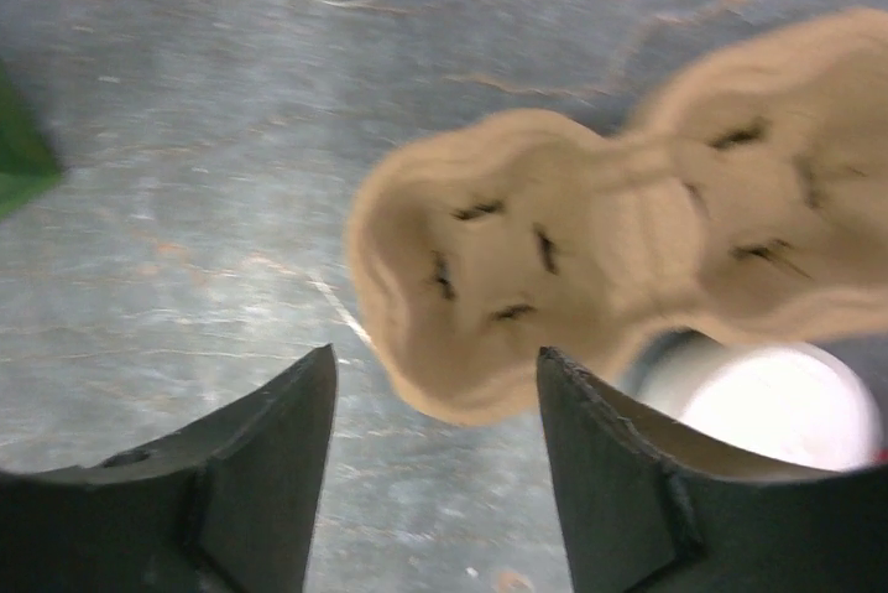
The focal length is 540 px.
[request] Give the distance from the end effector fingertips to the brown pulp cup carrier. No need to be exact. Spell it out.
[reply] One hundred fifty-eight millimetres.
